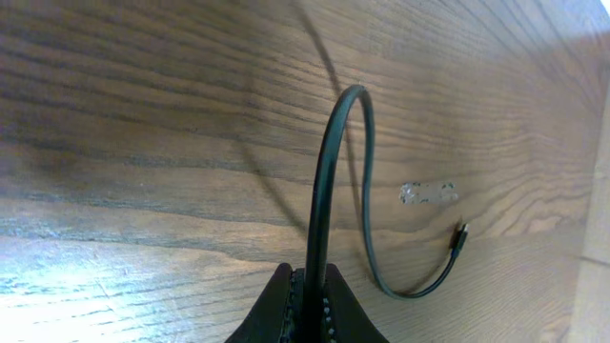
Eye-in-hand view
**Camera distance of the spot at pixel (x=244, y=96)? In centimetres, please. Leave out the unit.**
15.0

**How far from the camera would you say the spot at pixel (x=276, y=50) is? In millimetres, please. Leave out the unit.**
157

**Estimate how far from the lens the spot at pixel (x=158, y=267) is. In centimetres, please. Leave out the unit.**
13.5

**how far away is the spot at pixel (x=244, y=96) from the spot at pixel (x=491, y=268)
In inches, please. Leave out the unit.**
12.9

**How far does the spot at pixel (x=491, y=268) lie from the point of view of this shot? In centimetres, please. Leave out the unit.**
33.5

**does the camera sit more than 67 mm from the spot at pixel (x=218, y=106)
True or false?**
True.

